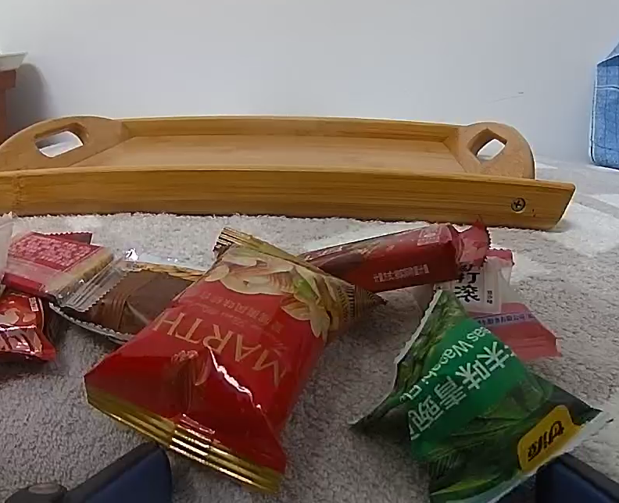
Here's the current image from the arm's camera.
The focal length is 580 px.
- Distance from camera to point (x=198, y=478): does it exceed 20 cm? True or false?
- false
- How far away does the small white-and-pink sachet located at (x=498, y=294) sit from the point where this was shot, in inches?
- approx. 8 in
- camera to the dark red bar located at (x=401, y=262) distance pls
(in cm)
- approx. 20 cm
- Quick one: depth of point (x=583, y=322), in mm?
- approx. 214 mm
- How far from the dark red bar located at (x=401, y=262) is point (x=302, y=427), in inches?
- approx. 3 in
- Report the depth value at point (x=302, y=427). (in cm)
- approx. 17 cm
